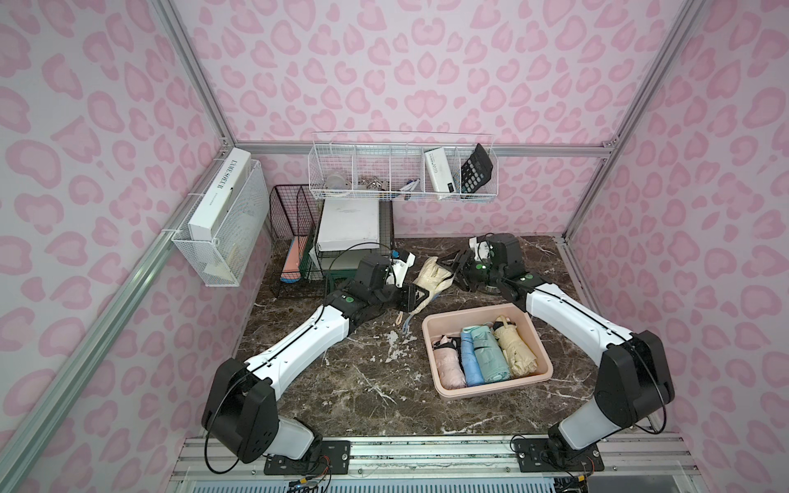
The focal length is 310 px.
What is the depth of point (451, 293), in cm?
106.1
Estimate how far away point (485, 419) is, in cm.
80.8
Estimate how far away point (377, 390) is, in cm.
85.5
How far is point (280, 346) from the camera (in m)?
0.485
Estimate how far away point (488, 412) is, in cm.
81.7
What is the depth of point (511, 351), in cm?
80.8
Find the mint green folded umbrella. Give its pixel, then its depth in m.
(492, 365), 0.768 m
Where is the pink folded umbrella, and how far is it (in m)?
(451, 369), 0.816 m
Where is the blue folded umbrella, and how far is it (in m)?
(474, 376), 0.793 m
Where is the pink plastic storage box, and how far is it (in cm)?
(479, 349), 82.1 cm
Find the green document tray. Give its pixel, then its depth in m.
(347, 262), 0.626 m
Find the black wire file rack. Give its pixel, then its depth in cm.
(305, 259), 107.6 cm
